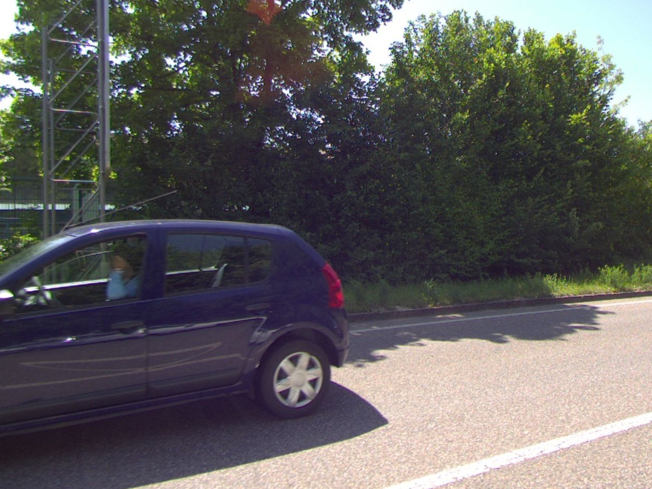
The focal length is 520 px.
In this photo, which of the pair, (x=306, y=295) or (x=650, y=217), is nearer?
(x=306, y=295)

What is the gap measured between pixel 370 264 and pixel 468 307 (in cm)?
465

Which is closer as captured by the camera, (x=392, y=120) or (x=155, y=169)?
(x=155, y=169)

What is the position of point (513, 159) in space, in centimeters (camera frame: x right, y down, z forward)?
(515, -223, 1406)

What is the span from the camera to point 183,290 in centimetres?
382

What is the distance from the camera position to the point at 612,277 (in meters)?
11.5

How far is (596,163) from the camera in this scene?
592 inches

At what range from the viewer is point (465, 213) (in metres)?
13.4

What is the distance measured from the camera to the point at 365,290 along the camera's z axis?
4.47m

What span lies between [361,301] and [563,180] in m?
11.7

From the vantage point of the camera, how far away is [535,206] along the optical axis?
14184mm

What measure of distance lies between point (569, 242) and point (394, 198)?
21.4 ft

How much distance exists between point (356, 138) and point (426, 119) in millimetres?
2590

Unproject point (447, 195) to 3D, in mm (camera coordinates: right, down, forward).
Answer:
(3234, -1251, 13660)

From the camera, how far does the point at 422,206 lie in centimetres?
1305

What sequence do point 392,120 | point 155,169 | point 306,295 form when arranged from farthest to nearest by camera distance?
point 392,120
point 155,169
point 306,295

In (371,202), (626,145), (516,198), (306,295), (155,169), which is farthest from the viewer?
(626,145)

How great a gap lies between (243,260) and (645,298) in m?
8.53

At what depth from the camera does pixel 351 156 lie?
12449 mm

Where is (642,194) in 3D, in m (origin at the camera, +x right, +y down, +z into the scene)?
(11.01, -1.67, 17.71)

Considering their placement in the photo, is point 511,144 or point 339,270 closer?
point 339,270

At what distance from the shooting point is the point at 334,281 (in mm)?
4383

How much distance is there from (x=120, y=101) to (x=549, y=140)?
37.9 feet
